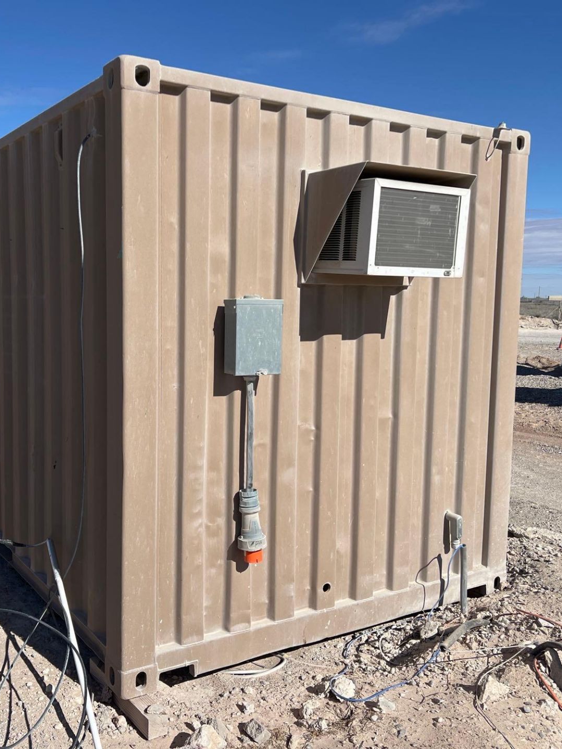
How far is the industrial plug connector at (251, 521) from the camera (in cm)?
347.1
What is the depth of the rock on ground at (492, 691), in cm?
335.2
